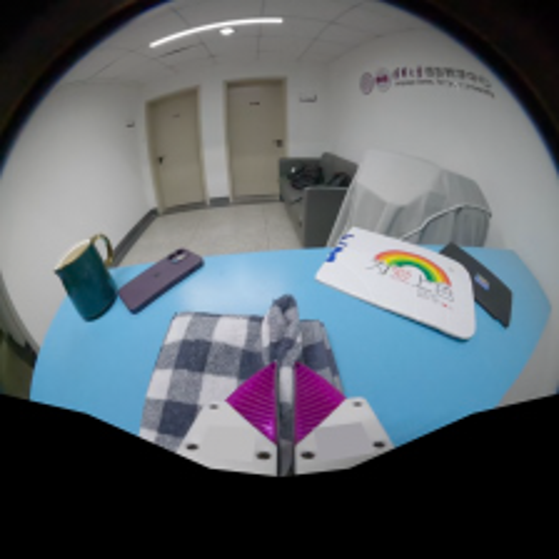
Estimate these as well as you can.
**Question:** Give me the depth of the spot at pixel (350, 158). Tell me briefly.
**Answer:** It's 228 cm away.

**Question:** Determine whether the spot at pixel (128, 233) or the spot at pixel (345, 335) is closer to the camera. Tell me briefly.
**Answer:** I'd say the spot at pixel (345, 335).

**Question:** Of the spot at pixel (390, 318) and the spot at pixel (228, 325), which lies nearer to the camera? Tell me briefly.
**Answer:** It looks like the spot at pixel (228, 325) is nearer.

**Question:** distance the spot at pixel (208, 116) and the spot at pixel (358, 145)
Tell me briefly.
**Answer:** Roughly 222 cm.

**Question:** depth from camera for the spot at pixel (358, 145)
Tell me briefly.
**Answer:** Somewhere near 204 cm.

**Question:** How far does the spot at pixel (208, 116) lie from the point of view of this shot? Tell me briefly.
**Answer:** Roughly 246 cm from the viewpoint.

